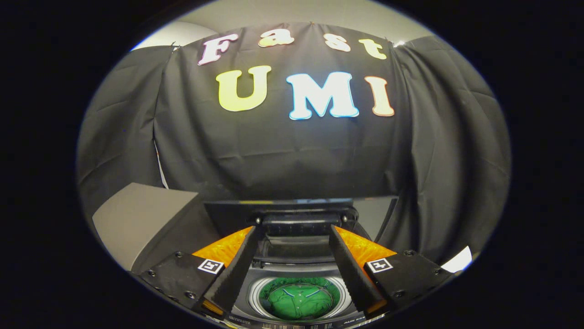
Operator: Say the depth of the washing machine lid at (x=278, y=214). Give it in centimetres.
Robot: ~23.9 centimeters
Operator: Depth reading at pixel (x=181, y=172)? Give it in centimetres.
Robot: ~75.8 centimeters
Operator: In this photo, does pixel (x=296, y=112) lie less than 90 centimeters from the point the shot was taken from?
Robot: yes
Operator: From where this photo was taken, how far away is pixel (x=266, y=91)? Give it in centimetres.
Robot: ~71.1 centimeters
Operator: Give me the range from the camera to pixel (x=320, y=111). Give it in centimetres.
Robot: ~72.1 centimeters
Operator: Can you estimate how far the washing machine lid at (x=278, y=214) is from pixel (x=266, y=91)? Give it in centimetres.
Robot: ~76.7 centimeters
Operator: Calculate the distance from pixel (x=187, y=169) to pixel (x=181, y=172). Give it in centimetres.
Robot: ~5.7 centimeters
